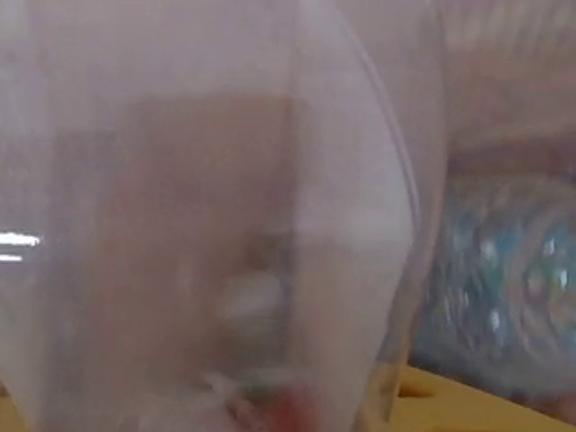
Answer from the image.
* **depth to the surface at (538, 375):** 23.3 cm
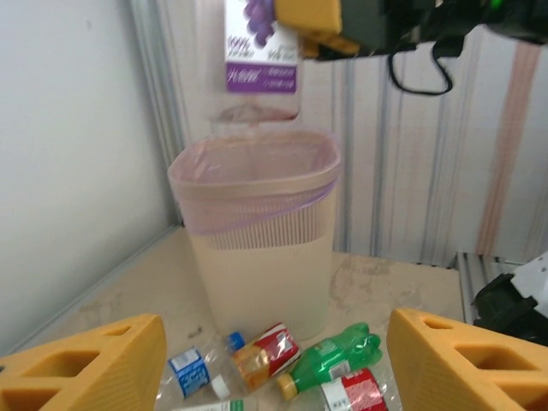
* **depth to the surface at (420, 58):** 61.4 cm
